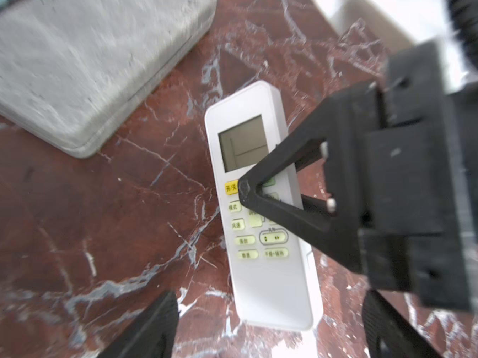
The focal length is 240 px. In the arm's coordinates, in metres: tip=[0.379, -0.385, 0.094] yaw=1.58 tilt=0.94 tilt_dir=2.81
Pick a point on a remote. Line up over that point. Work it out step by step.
Remote: at (263, 288)
Spot straight below the gripper: (218, 294)
Error right in the picture ~ 0.018 m
Error up in the picture ~ 0.004 m
Picture right, in the arm's axes = (cos(yaw), sin(yaw)) = (cos(1.58), sin(1.58)) = (-0.009, 1.000)
Picture up, in the arm's axes = (-sin(yaw), cos(yaw)) = (-1.000, -0.009)
Move = error right * picture right + error up * picture up = 0.018 * (-0.009, 1.000) + 0.004 * (-1.000, -0.009) = (-0.004, 0.018) m
Target = tip + move = (0.379, -0.385) + (-0.004, 0.018) = (0.375, -0.367) m
Length of the move = sqrt((-0.004)**2 + 0.018**2) = 0.018 m
Lined up already (within 0.02 m)? 0.018 < 0.02, so yes
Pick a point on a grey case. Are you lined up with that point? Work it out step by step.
Grey case: at (79, 59)
Spot straight below the gripper: (218, 294)
Error right in the picture ~ -0.100 m
Error up in the picture ~ 0.116 m
Picture right, in the arm's axes = (cos(yaw), sin(yaw)) = (cos(1.58), sin(1.58)) = (-0.009, 1.000)
Picture up, in the arm's axes = (-sin(yaw), cos(yaw)) = (-1.000, -0.009)
Move = error right * picture right + error up * picture up = -0.100 * (-0.009, 1.000) + 0.116 * (-1.000, -0.009) = (-0.115, -0.101) m
Target = tip + move = (0.379, -0.385) + (-0.115, -0.101) = (0.264, -0.486) m
Length of the move = sqrt((-0.115)**2 + (-0.101)**2) = 0.153 m
Lined up (within 0.02 m)? 0.153 >= 0.02, so no
